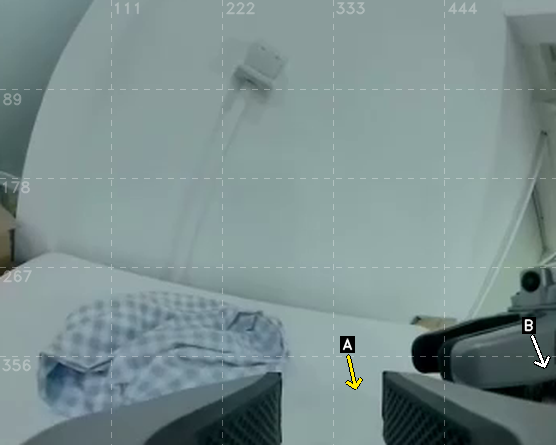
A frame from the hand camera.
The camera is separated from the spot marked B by 4.7 centimetres.
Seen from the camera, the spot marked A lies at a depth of 33.1 centimetres.
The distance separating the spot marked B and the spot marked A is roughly 36.1 centimetres.
